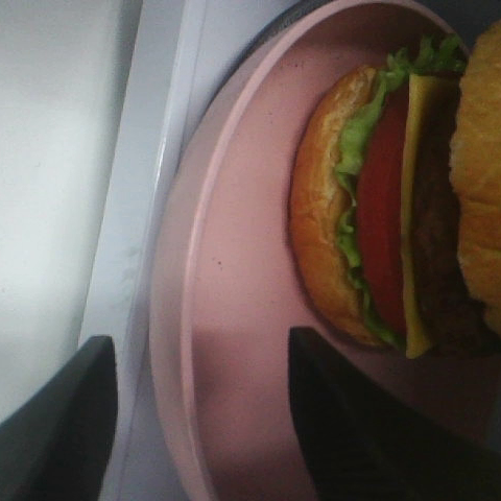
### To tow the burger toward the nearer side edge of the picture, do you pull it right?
yes

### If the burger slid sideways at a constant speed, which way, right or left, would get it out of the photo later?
left

